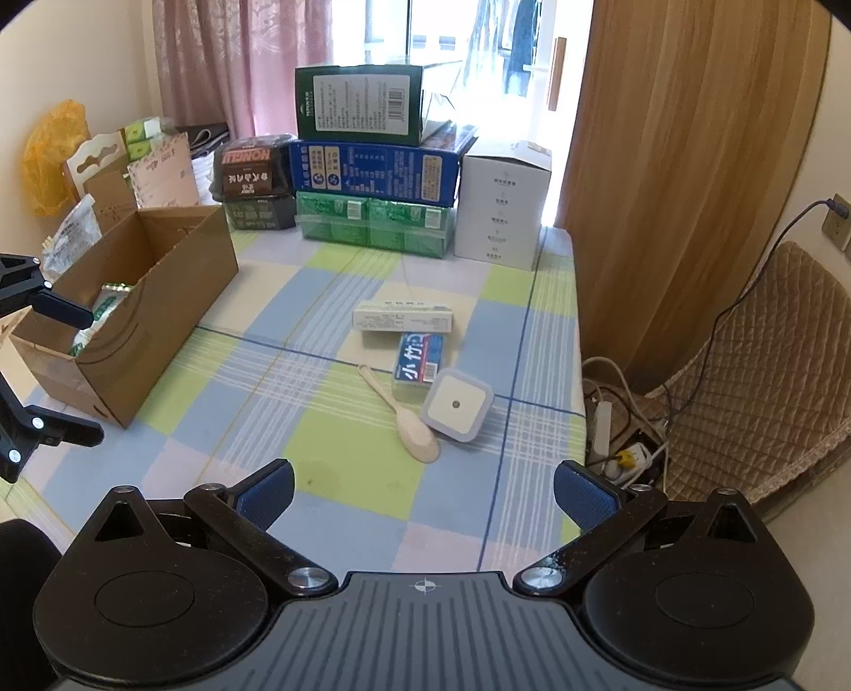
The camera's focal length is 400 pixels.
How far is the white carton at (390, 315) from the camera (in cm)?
49.1
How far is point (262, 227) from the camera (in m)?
0.71
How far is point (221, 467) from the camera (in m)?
0.38
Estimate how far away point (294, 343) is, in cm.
51.4
